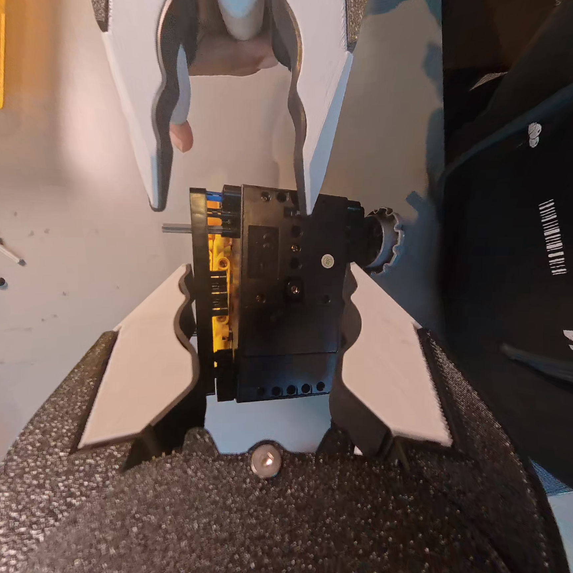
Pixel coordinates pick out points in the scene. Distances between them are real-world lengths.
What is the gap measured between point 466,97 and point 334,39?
0.886 ft

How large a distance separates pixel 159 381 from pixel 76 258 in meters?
0.212

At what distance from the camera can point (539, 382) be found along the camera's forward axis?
19.2 cm

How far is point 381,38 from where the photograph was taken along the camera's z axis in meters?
0.259

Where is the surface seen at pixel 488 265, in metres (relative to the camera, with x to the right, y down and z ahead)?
(0.160, -0.016, 0.221)

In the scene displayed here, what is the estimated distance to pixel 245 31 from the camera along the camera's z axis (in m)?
0.136

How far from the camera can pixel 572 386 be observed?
176 mm

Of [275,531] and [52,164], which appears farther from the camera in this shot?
[52,164]

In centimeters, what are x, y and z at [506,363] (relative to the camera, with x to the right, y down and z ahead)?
(16.8, 5.9, 21.1)

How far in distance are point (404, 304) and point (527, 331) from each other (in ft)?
0.290

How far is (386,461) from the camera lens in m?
0.065

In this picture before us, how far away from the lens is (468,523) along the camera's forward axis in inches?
1.78

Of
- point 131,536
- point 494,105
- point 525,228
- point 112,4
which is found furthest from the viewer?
point 494,105

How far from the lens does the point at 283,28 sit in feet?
0.369

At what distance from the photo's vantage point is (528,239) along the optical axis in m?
0.193

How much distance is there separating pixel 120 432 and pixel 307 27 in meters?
0.146

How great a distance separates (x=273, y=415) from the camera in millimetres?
243

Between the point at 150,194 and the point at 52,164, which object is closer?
the point at 150,194

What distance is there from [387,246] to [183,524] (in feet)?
0.463

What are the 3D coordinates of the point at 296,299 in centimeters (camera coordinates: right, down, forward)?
(0.4, 0.7, 13.4)

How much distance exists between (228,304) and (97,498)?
9.7cm

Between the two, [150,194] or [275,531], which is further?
[150,194]

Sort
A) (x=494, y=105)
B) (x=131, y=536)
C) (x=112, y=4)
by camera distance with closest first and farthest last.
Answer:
(x=131, y=536)
(x=112, y=4)
(x=494, y=105)
